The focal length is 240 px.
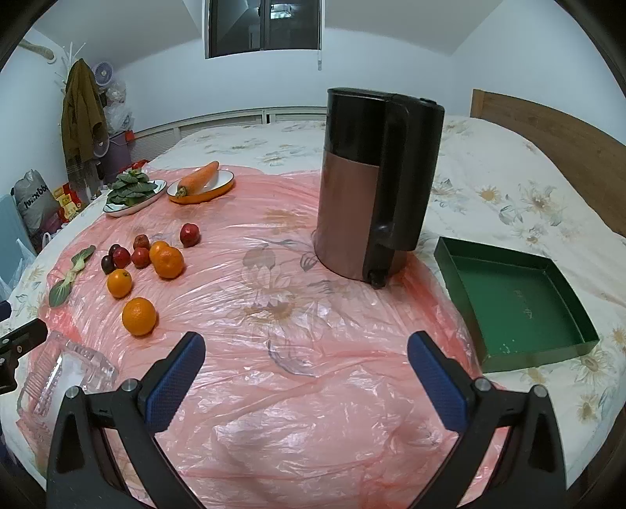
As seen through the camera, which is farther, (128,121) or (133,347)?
(128,121)

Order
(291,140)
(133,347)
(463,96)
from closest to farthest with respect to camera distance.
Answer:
(133,347), (291,140), (463,96)

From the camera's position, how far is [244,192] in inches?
19.56

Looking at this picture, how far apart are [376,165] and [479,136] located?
0.85m

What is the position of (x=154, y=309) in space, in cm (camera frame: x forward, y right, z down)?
(23.6, -17.5, 5.5)

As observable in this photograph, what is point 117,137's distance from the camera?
140.2 centimetres

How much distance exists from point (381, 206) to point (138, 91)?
7.901ft

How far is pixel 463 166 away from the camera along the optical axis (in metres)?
0.63

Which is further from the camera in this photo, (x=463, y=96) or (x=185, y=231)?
(x=463, y=96)

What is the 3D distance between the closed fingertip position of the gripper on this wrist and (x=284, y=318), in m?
0.12

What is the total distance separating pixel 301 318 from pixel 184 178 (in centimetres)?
43.1

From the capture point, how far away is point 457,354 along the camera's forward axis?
0.649 feet

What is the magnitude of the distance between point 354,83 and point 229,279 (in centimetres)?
194.4

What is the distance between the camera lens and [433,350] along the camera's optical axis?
0.08 metres

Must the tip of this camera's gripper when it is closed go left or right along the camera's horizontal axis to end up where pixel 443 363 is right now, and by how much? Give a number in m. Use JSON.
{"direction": "right", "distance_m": 0.050}

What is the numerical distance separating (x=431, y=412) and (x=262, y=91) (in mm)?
2094

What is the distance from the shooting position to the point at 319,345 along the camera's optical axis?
22.1 cm

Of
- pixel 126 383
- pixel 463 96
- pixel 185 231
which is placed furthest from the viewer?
pixel 463 96

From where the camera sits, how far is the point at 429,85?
1.43m

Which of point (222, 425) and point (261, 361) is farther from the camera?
point (261, 361)

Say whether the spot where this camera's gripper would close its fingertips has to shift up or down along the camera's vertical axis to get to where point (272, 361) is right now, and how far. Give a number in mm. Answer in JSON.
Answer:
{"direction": "down", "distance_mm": 53}

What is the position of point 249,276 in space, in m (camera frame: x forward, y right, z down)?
(0.295, -0.071, 0.017)

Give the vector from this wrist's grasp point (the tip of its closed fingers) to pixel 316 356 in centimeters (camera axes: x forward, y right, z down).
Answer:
(8.1, 0.9, 5.0)

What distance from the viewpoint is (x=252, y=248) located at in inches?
13.41

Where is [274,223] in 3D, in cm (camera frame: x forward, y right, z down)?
(39.8, -5.4, -6.6)

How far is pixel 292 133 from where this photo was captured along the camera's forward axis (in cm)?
103.5

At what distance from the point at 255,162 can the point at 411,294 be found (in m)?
0.59
